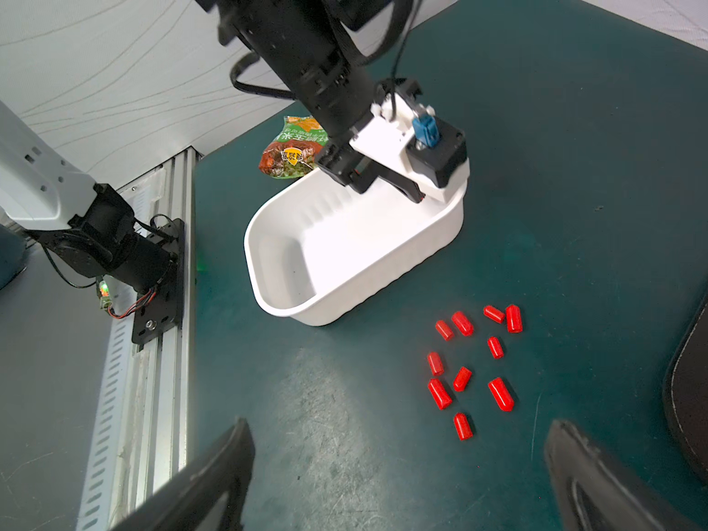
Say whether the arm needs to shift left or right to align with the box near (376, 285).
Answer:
Left!
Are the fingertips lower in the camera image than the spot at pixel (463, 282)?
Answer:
Yes.
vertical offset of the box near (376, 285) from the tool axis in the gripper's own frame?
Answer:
Move the gripper 0.076 m down.
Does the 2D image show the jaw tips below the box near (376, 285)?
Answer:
Yes.
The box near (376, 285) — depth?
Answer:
It's roughly 0.332 m from the lens.
